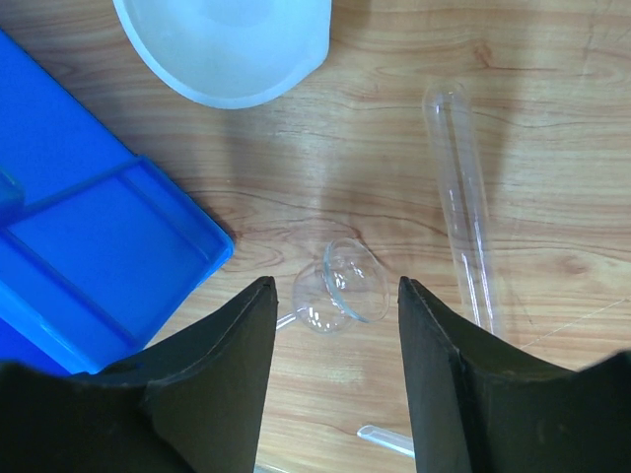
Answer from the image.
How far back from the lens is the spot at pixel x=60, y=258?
0.129 m, roughly.
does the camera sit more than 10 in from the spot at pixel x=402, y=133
No
